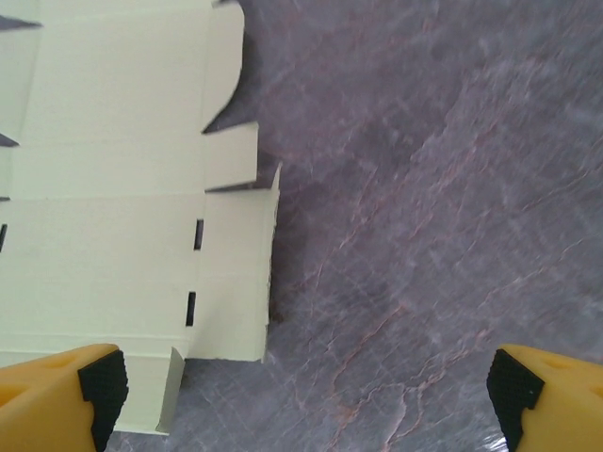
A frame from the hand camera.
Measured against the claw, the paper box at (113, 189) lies left.
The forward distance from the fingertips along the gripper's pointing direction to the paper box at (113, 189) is 6.5 inches.
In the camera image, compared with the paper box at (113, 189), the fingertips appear lower.
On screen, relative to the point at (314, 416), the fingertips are higher.
